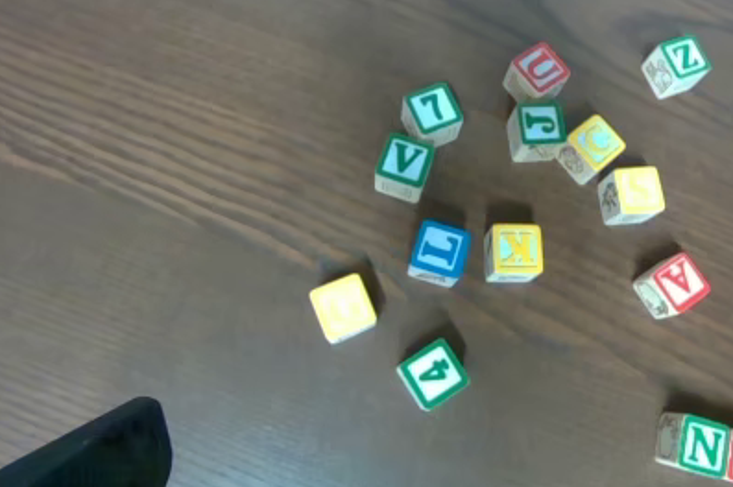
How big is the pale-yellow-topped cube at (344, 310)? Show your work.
Actual size ≈ 3.1 cm
Opposite edges: (333, 283), (354, 334)
Size in pixels = sqrt((354 - 333)^2 + (334 - 283)^2) = 55 px
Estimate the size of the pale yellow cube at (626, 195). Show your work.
Actual size ≈ 4.0 cm
Opposite edges: (599, 198), (661, 192)
Size in pixels = sqrt((661 - 599)^2 + (198 - 192)^2) = 62 px
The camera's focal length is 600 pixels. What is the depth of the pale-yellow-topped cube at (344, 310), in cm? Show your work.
Distance from the camera = focal length * actual size / size in pixels = 600 * 3.1 / 55 = 33.8 cm
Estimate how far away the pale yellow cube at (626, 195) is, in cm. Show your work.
Distance from the camera = focal length * actual size / size in pixels = 600 * 4.0 / 62 = 38.7 cm
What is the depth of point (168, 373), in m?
0.345
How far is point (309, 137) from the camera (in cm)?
39.6
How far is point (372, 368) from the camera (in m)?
0.362
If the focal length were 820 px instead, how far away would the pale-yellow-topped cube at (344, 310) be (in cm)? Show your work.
Distance from the camera = focal length * actual size / size in pixels = 820 * 3.1 / 55 = 46.2 cm
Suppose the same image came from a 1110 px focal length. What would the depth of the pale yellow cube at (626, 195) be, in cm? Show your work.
Distance from the camera = focal length * actual size / size in pixels = 1110 * 4.0 / 62 = 71.6 cm
